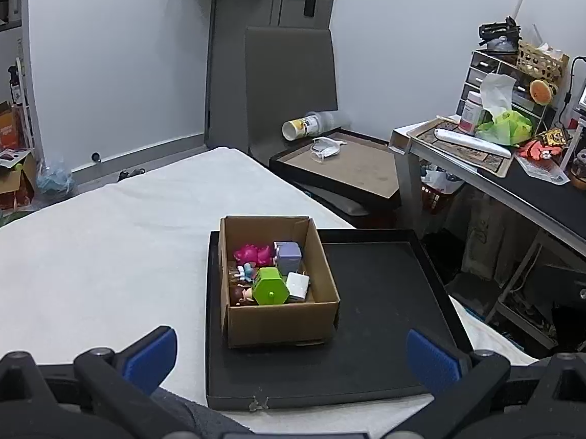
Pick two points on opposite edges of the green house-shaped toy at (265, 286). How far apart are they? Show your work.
Real size ≈ 5.0 cm
Opposite edges: (252, 286), (286, 286)
Apparent size = 286 − 252 = 34 px
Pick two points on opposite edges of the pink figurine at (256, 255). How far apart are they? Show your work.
Real size ≈ 6.6 cm
Opposite edges: (233, 255), (272, 255)
Apparent size = 272 − 233 = 39 px
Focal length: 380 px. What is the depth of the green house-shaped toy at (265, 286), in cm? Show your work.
Depth = focal length × real size ÷ apparent size = 380 × 5.0 ÷ 34 = 55.9 cm
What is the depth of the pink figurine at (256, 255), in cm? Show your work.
Depth = focal length × real size ÷ apparent size = 380 × 6.6 ÷ 39 = 64.3 cm
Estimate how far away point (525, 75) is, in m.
0.69
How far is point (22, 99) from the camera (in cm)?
138.3
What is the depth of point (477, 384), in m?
0.07
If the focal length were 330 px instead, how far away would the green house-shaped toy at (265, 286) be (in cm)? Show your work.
Depth = focal length × real size ÷ apparent size = 330 × 5.0 ÷ 34 = 48.5 cm
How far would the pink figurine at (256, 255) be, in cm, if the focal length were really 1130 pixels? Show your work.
Depth = focal length × real size ÷ apparent size = 1130 × 6.6 ÷ 39 = 191.2 cm
